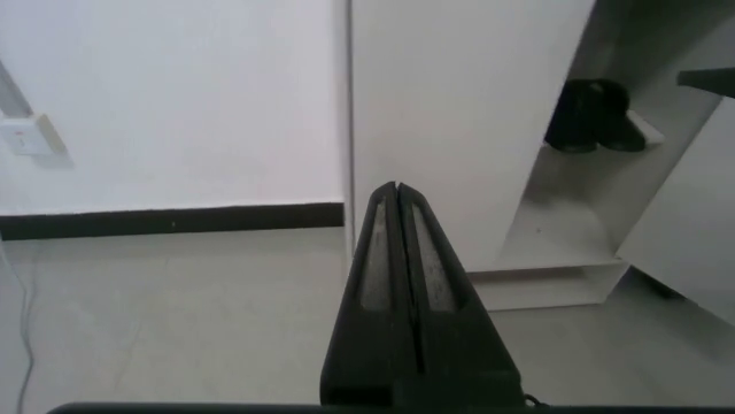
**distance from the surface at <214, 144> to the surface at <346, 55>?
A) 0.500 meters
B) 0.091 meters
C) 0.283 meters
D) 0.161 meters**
A

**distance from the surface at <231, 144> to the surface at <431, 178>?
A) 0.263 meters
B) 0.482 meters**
B

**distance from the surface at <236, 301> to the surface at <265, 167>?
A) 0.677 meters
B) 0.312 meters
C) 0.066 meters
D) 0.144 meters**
B

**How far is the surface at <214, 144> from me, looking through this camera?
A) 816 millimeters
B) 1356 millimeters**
A

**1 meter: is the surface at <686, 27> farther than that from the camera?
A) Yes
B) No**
B

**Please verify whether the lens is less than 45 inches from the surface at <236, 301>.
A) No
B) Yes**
B

